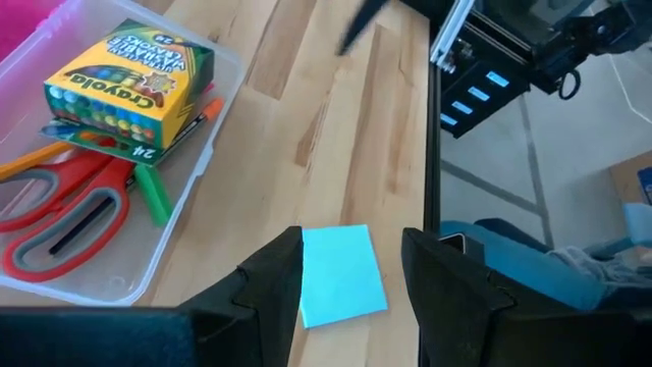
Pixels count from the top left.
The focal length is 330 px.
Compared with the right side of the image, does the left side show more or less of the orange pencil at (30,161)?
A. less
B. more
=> B
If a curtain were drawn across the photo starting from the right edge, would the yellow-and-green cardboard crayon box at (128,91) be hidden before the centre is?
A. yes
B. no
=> B
